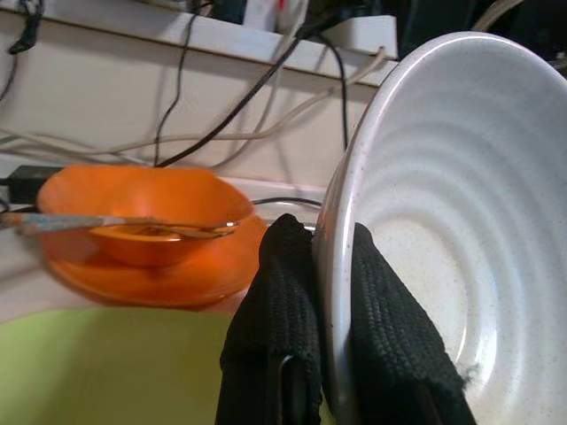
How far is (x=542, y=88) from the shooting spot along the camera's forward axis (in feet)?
0.415

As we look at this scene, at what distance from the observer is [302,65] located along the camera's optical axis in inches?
18.28

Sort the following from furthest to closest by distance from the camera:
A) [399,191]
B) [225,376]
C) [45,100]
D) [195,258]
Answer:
[45,100]
[195,258]
[399,191]
[225,376]

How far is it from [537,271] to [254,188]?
1.323 ft

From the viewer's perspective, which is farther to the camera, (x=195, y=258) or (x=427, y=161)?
(x=195, y=258)

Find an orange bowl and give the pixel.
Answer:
(145, 212)

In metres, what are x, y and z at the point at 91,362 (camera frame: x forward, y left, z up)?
(0.221, 0.122, -0.093)

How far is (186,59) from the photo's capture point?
0.446 metres

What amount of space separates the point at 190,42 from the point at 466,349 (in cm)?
42.5

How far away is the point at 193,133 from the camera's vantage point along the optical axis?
0.479 m

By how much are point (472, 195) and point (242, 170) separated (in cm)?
39.8

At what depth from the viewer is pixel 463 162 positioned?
0.499 ft

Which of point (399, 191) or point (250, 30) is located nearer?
point (399, 191)

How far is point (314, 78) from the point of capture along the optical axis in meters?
0.492

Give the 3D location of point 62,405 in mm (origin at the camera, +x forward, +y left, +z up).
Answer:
(195, 124, -106)

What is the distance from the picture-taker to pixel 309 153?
1.768 feet

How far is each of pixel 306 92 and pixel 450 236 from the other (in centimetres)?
39.0

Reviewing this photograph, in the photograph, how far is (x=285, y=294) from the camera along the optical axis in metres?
0.063
